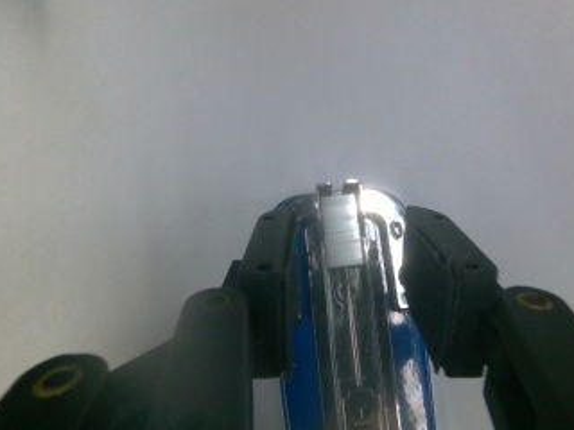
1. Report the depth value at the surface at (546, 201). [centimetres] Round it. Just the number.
15
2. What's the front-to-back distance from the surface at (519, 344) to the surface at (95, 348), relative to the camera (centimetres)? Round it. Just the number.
10
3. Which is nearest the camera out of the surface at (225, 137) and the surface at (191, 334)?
surface at (191, 334)
